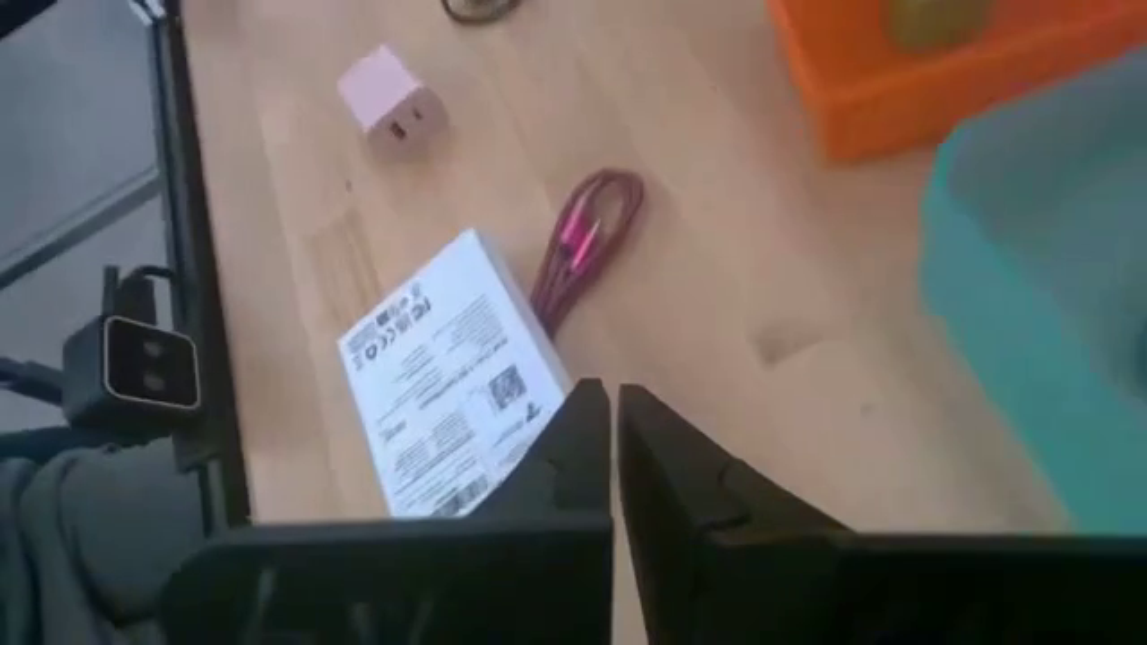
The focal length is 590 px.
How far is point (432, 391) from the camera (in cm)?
23.3
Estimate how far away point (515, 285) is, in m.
0.244
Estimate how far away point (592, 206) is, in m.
0.260
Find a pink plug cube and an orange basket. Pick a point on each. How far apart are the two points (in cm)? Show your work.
Pink plug cube: pixel (396, 106), depth ≈ 29.3 cm
Orange basket: pixel (889, 97), depth ≈ 19.3 cm
Gap in the image plane ≈ 19.7 cm
Depth gap = 29.3 − 19.3 = 10.0 cm
Straight-line distance = √(gap in the image plane² + depth gap²) = √(19.7² + 10.0²) = 22.1 cm
